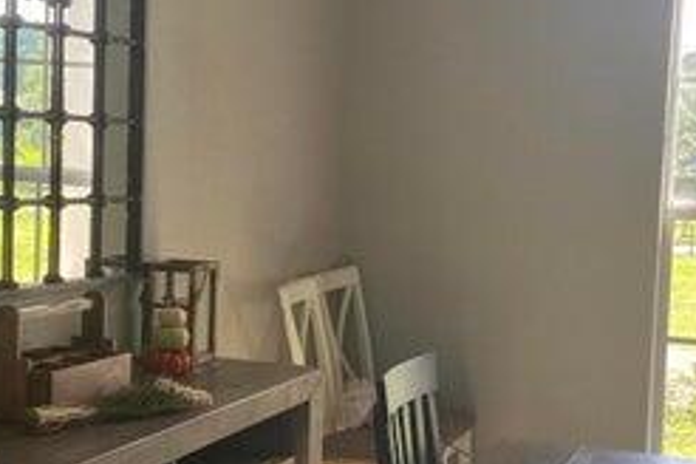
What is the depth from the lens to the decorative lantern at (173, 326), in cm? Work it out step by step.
Edges: (179, 258), (179, 380)
Real span across the line of sight ≈ 29.2 cm
Apparent span = 380 − 258 = 122 px
Focal length ≈ 1340 px
Distance = focal length × real span / apparent span = 1340 × 29.2 / 122 = 320.7 cm
